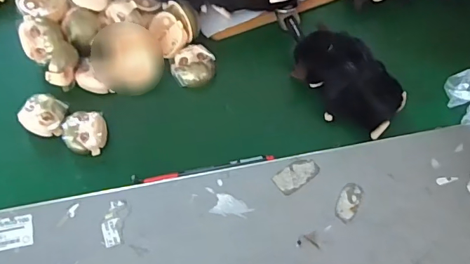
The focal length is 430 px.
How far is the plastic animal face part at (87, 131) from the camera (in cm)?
47.5
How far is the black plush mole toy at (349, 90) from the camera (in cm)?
48.5
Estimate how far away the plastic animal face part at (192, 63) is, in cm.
51.0
